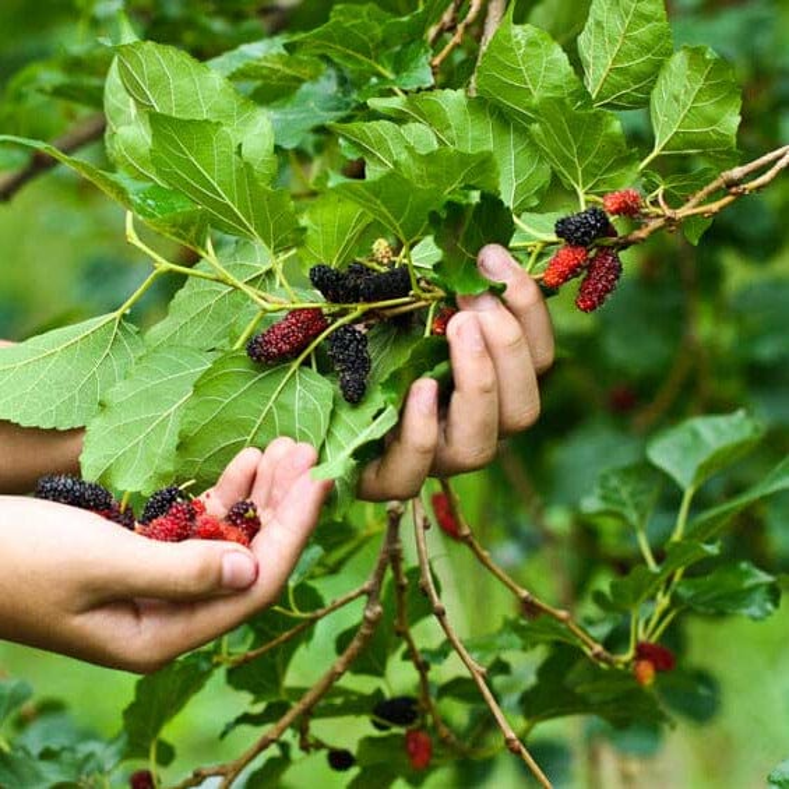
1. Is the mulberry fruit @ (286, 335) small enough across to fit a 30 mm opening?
yes
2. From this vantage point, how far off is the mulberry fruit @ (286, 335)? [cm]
72.3 cm
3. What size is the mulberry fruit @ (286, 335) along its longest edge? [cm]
3.0 cm
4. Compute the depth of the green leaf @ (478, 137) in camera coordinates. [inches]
28.5 in
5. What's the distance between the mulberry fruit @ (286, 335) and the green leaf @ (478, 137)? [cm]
9.7 cm
